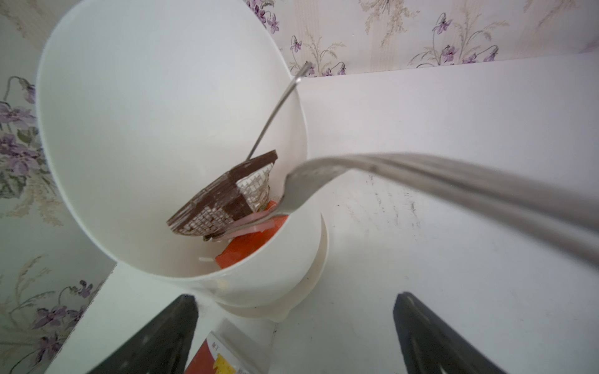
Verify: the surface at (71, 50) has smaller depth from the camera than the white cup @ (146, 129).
Yes

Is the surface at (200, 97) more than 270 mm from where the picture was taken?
No

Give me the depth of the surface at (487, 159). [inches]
8.4 in

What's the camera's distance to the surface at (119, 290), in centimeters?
20.7 cm

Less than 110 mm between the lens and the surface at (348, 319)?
No

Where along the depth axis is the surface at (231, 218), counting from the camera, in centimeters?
11.6 cm

